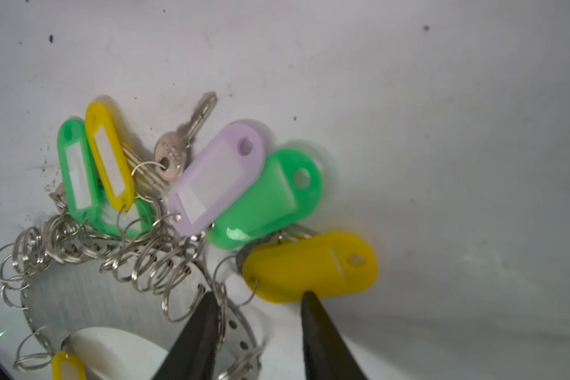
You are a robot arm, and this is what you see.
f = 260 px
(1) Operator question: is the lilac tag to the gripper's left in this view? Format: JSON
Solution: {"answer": true}
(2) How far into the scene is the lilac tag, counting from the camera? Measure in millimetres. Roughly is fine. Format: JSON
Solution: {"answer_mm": 96}
